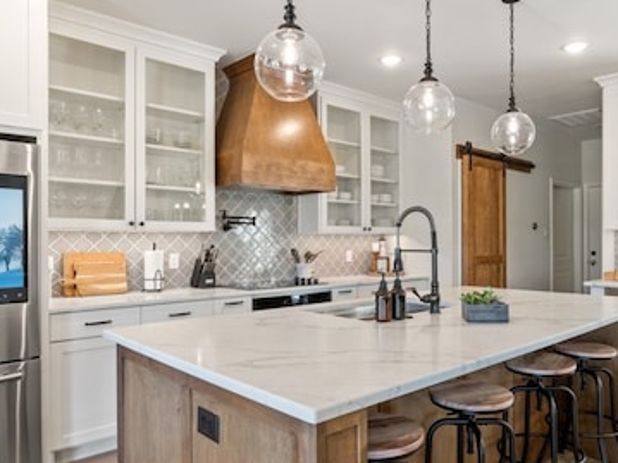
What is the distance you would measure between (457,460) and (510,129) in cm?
189

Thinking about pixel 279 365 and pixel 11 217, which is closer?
pixel 279 365

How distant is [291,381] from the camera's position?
1.31 m

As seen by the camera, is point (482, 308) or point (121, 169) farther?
point (121, 169)

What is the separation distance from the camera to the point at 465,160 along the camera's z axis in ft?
18.2

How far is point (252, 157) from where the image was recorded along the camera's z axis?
12.9 ft

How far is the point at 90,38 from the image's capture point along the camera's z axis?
3.55m

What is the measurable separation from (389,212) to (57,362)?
3.34 m

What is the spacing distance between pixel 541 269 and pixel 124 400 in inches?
232

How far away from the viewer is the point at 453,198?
5.46m

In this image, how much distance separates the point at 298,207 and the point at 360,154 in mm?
810

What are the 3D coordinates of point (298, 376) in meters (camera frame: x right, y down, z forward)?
(-0.02, 0.37, 1.36)

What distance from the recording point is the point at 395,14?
11.4ft

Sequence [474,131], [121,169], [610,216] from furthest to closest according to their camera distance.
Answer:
[474,131] → [610,216] → [121,169]

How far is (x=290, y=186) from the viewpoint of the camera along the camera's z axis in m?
4.21

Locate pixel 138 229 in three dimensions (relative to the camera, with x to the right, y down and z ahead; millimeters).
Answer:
(-1116, -1, 3690)

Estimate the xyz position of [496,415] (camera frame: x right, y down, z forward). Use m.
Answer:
(0.71, 0.69, 1.94)

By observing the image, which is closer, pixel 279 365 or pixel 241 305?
pixel 279 365

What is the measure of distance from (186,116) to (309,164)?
37.8 inches

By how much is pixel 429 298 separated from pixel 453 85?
3.03 meters

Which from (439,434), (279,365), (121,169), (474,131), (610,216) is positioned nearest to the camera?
(279,365)

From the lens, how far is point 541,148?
21.5 feet

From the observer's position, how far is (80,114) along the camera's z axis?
3639mm
